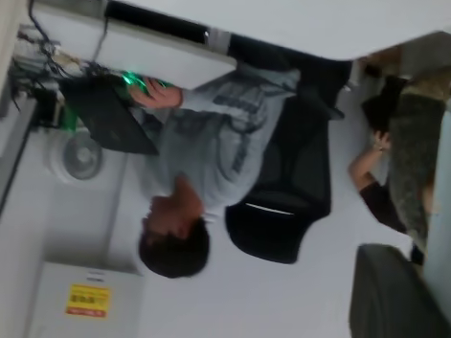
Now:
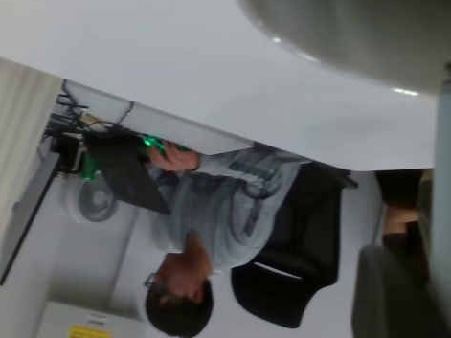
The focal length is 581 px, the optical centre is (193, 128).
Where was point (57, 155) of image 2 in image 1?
[33, 101]
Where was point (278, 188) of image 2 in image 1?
[264, 121]
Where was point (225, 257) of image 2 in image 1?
[216, 196]
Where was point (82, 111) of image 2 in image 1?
[55, 48]
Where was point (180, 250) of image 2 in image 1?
[169, 193]
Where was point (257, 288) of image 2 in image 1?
[250, 227]
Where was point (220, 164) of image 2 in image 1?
[204, 98]
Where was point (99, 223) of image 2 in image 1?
[86, 181]
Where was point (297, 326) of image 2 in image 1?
[293, 261]
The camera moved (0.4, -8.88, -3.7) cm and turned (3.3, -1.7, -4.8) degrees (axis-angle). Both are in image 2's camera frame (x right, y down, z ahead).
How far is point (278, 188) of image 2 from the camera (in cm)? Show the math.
Match in image 1: (264, 121)
Lens distortion: small
Without the rotation = (264, 121) rotated by (-3.3, 1.7, 4.8) degrees = (281, 161)
Disparity in y = 161 − 188 = -27 px
Pixels from centre = 161 − 128 = 33 px
Depth = (focal length × move down − pixels from centre × move ahead) / disparity = (581 × (-8.88) − 33 × (-3.7)) / (-27) = (-5159.28 − (-122.1)) / (-27) = -5037.18 / (-27) = 186.6 cm
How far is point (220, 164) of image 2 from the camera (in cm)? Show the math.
Match in image 1: (204, 98)
Lens distortion: small
Without the rotation = (204, 98) rotated by (-3.3, 1.7, 4.8) degrees = (222, 133)
Disparity in y = 133 − 164 = -31 px
Pixels from centre = 133 − 128 = 5 px
Depth = (focal length × move down − pixels from centre × move ahead) / disparity = (581 × (-8.88) − 5 × (-3.7)) / (-31) = (-5159.28 − (-18.5)) / (-31) = -5140.78 / (-31) = 165.8 cm
